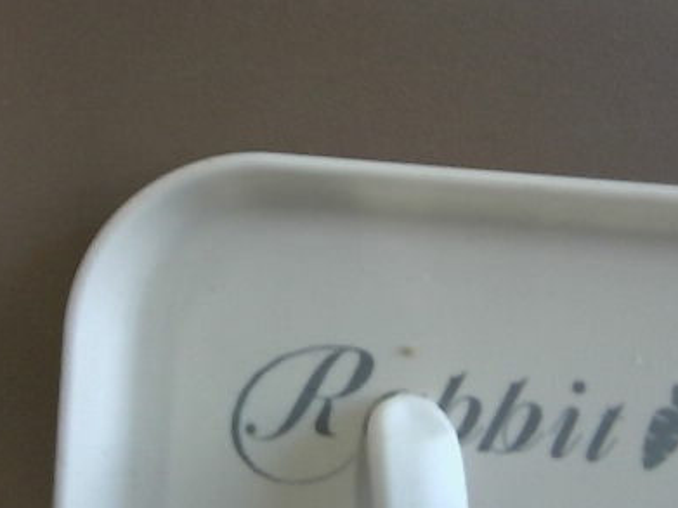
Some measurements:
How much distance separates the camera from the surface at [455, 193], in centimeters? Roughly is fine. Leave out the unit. 14
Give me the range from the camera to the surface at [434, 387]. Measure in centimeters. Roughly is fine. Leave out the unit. 15
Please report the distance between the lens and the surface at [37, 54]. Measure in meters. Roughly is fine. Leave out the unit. 0.16
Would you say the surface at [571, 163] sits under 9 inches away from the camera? yes
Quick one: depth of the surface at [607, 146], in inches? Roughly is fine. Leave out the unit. 6
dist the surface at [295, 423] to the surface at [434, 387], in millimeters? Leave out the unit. 28
